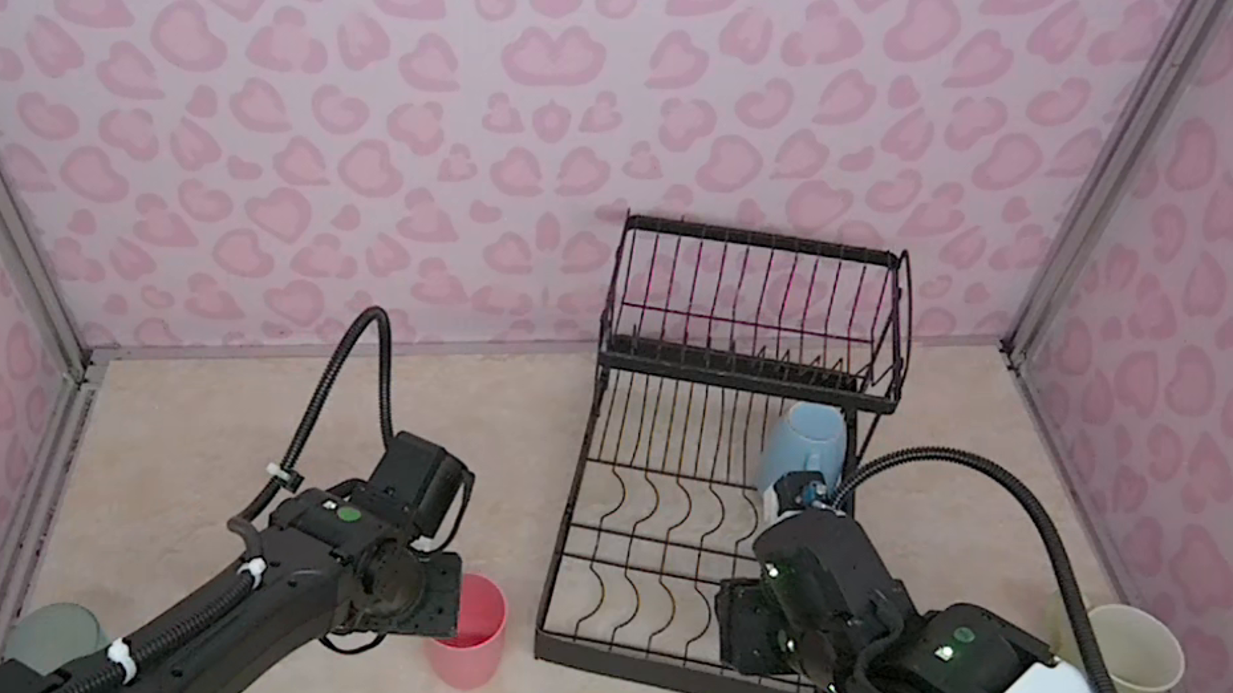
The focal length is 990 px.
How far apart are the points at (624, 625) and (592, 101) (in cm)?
53.0
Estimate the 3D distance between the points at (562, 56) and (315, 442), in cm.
50.2
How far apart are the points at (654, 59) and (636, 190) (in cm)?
15.1
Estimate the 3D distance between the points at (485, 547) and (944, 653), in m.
0.557
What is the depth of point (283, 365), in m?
1.215
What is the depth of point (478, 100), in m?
1.019
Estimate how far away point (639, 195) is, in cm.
110.1
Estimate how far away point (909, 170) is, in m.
1.081
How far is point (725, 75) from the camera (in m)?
0.994
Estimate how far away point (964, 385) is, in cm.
121.1
